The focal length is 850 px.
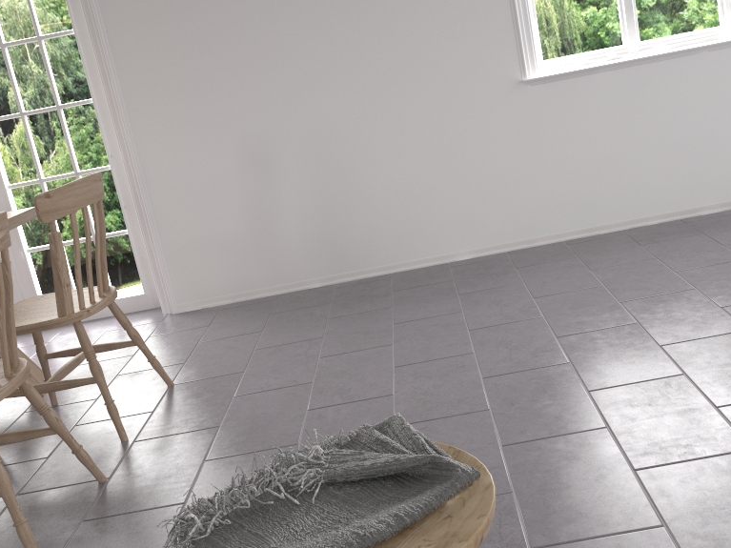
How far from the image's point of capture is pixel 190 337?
4046 millimetres

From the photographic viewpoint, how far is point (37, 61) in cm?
444

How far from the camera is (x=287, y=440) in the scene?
2.72 meters

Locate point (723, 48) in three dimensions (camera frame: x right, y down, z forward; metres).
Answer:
(1.78, -1.12, 4.11)

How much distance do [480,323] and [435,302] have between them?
428 millimetres

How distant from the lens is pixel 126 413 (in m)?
3.25

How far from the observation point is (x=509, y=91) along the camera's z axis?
4.20m

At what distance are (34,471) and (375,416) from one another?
117 centimetres

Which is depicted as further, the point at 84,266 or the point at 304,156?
the point at 84,266

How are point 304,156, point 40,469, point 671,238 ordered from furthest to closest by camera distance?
point 304,156 > point 671,238 > point 40,469

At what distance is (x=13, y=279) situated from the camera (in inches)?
186

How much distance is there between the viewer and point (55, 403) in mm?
3507

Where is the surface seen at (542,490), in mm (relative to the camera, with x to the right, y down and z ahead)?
(444, 541, 2120)

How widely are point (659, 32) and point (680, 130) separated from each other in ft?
1.75

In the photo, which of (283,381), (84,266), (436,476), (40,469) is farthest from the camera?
(84,266)

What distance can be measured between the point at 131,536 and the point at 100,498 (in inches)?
12.1

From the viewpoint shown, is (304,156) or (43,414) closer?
(43,414)

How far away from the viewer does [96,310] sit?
3.04m

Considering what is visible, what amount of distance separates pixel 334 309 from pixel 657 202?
5.81 ft

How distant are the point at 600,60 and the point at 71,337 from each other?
3.11 meters

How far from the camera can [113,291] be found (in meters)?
3.19

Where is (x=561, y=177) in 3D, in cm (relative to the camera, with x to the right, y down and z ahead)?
(101, -50, 430)

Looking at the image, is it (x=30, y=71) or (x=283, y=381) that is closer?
(x=283, y=381)
